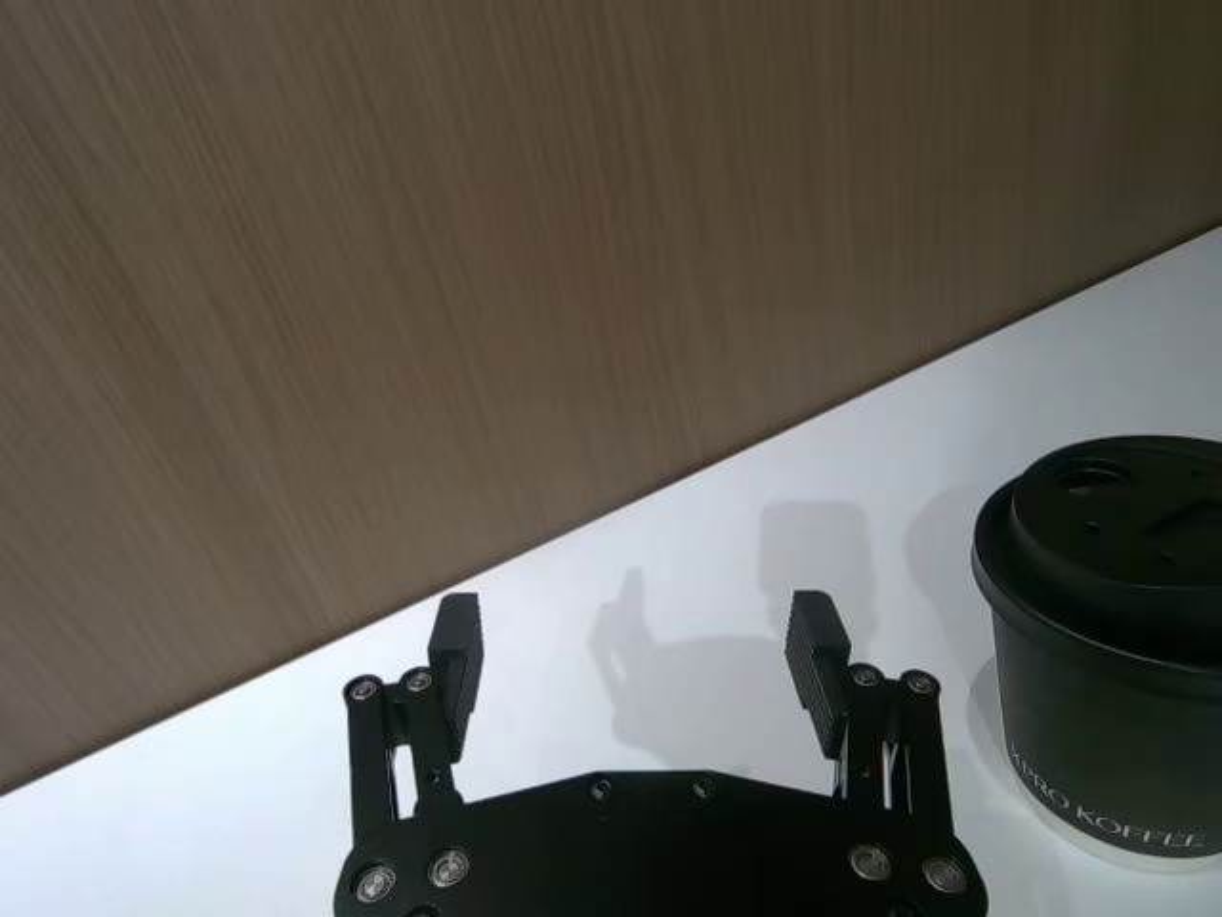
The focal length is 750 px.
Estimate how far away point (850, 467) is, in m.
0.42
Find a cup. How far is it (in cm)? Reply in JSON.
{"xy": [1108, 648], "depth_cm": 17.0}
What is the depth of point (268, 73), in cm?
28.1
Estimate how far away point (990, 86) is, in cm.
43.9
